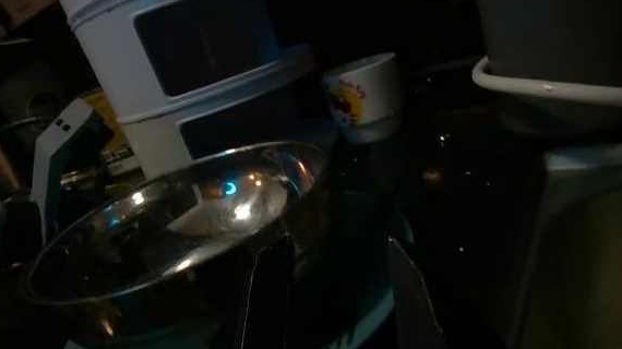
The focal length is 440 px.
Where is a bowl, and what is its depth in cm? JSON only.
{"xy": [254, 199], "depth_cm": 27.0}
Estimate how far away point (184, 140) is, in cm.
42.8
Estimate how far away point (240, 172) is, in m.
0.28
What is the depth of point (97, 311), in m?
0.17
